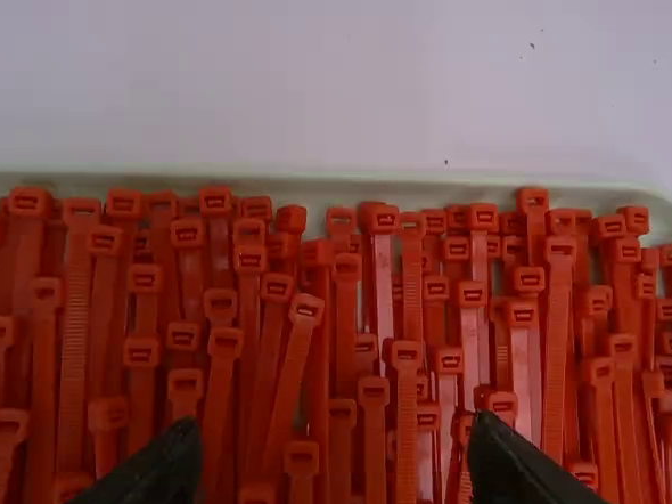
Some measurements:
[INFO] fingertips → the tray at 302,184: 8 centimetres
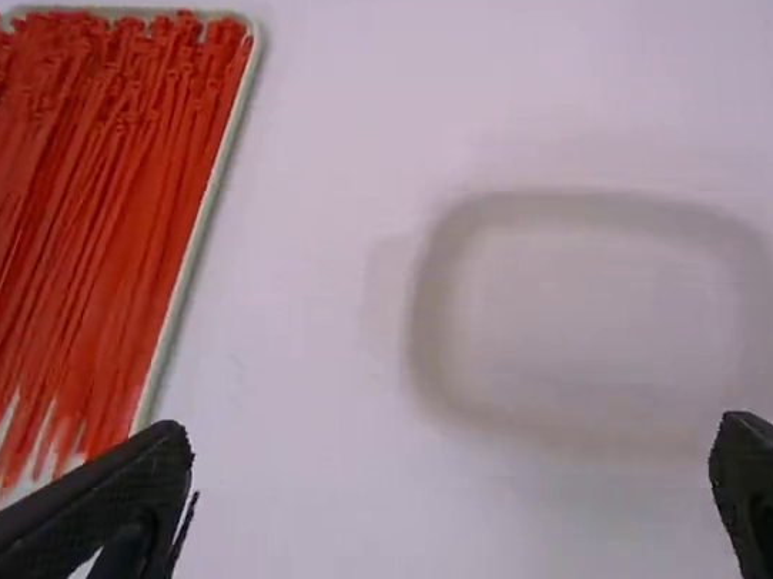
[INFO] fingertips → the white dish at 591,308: 23 centimetres
